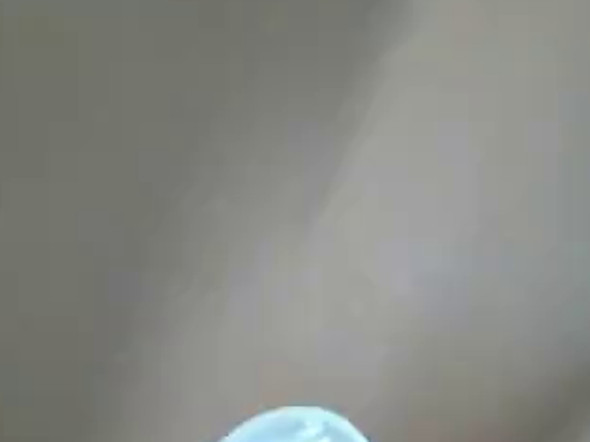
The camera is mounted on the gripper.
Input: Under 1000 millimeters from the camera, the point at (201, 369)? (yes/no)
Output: yes
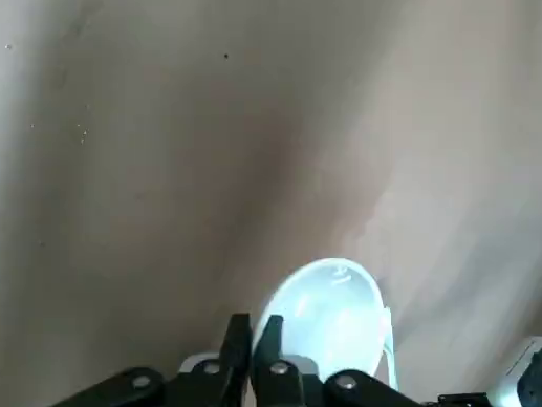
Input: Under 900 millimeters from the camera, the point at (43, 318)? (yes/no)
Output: yes
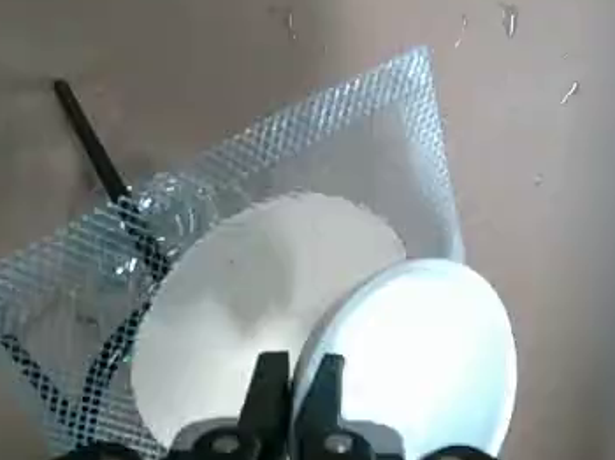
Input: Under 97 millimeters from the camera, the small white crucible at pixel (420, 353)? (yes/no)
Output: no
